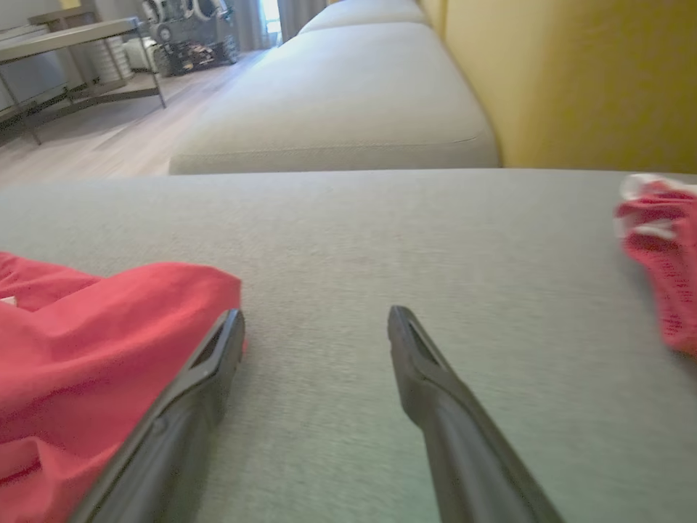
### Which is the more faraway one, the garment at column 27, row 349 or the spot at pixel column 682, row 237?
The spot at pixel column 682, row 237

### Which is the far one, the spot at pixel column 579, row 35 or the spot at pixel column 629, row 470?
The spot at pixel column 579, row 35

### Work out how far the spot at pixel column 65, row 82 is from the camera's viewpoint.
223.5 cm

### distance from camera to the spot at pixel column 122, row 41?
292.8 cm

